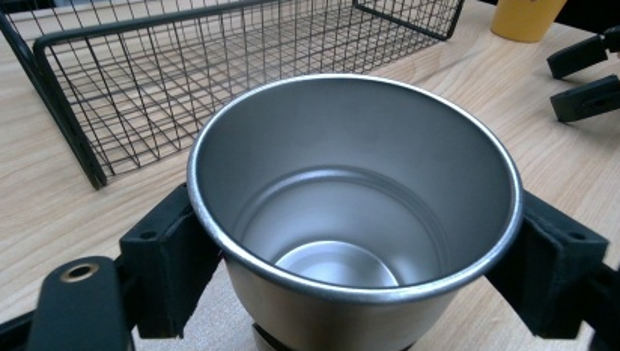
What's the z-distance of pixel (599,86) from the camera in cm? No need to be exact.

23 centimetres.

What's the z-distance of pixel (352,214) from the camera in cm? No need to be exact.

12 centimetres.

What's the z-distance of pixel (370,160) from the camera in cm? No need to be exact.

11 centimetres.

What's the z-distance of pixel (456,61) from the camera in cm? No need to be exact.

33 centimetres.

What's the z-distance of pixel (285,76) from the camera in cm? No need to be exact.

28 centimetres.

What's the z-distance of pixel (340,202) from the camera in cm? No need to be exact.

12 centimetres.

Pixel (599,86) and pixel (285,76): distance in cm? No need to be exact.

23 centimetres.

